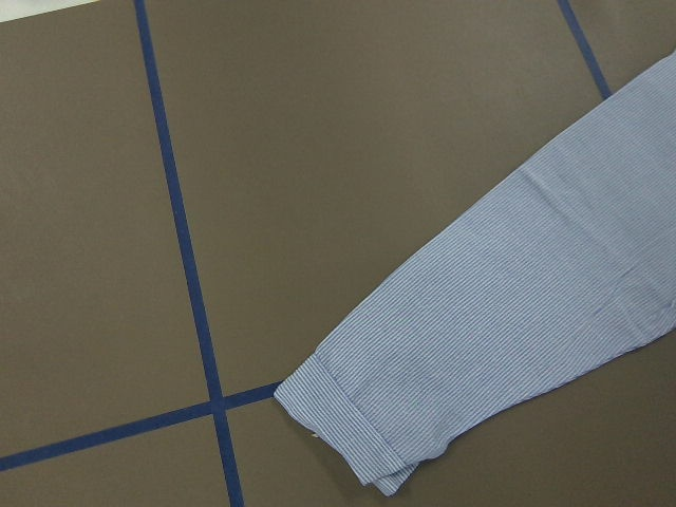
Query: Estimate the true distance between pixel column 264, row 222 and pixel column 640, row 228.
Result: 0.319 metres
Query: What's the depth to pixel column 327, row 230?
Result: 0.413 metres
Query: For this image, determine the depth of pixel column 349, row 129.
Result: 0.437 metres
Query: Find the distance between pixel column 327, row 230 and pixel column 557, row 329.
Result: 0.202 metres
